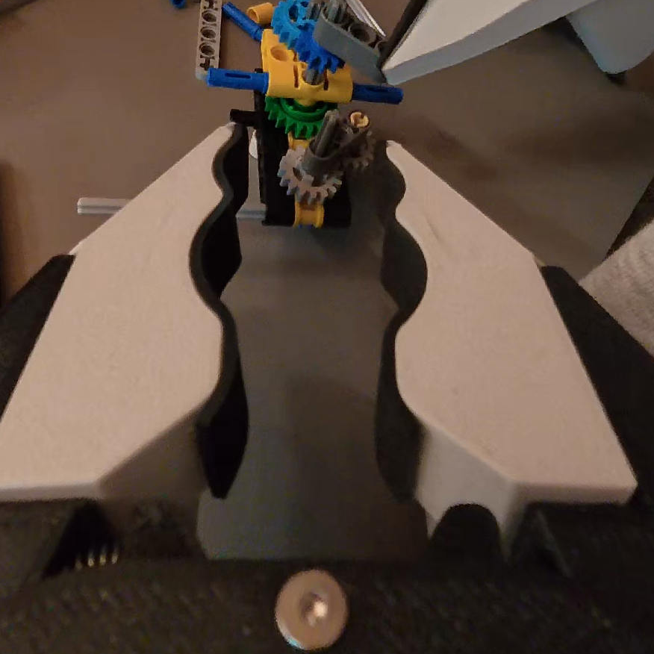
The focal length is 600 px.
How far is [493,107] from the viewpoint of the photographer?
0.219 meters

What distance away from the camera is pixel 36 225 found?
0.159m

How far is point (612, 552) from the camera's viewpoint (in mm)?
64

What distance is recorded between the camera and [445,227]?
0.101 m

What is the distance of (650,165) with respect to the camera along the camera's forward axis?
230 mm

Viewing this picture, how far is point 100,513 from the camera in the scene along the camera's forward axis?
6.8 centimetres

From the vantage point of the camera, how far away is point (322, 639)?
6.0 centimetres

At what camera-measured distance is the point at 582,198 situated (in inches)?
8.44
